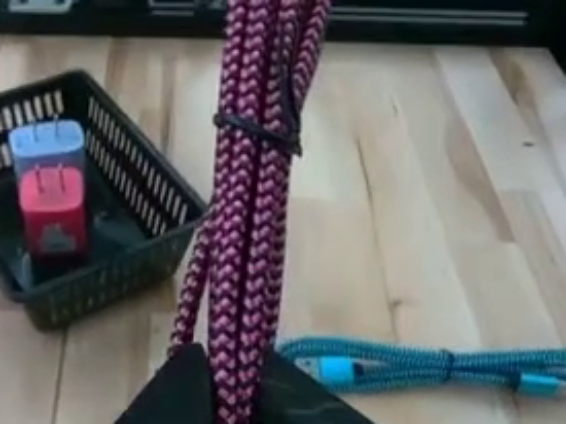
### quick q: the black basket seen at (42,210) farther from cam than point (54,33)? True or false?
false

